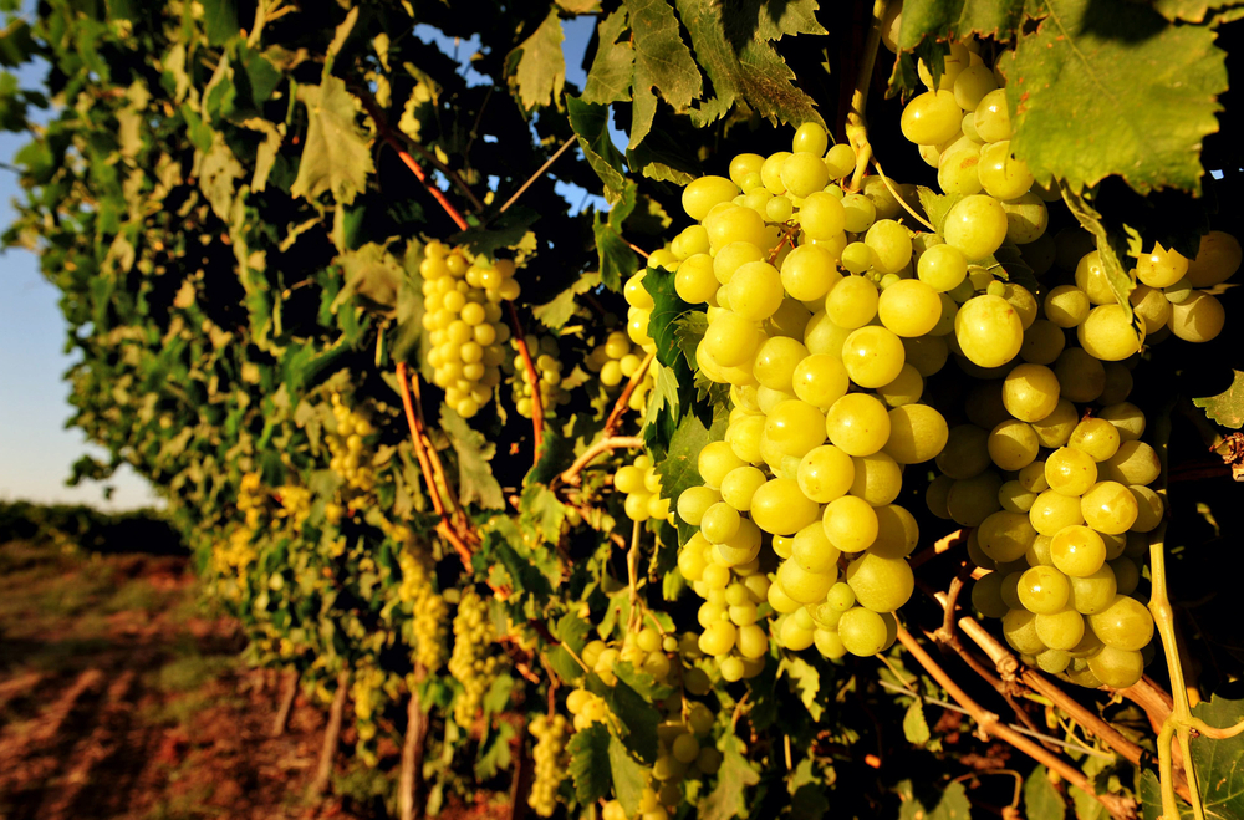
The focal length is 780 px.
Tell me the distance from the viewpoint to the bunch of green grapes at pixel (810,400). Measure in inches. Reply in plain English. The estimated depth of the bunch of green grapes at pixel (810,400) from the camera is 13.8in.
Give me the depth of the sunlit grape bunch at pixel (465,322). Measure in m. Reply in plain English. In this image, the depth of the sunlit grape bunch at pixel (465,322) is roughly 0.746m.
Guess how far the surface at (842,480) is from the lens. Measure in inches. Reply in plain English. Relative to the camera, the surface at (842,480) sits at a depth of 13.6in.
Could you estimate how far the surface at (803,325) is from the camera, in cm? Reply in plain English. The distance from the camera to the surface at (803,325) is 38.1cm.
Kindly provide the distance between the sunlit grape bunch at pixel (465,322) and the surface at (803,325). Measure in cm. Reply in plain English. A string stretched from the sunlit grape bunch at pixel (465,322) to the surface at (803,325) would measure 43.7cm.
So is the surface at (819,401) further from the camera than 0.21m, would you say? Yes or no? Yes
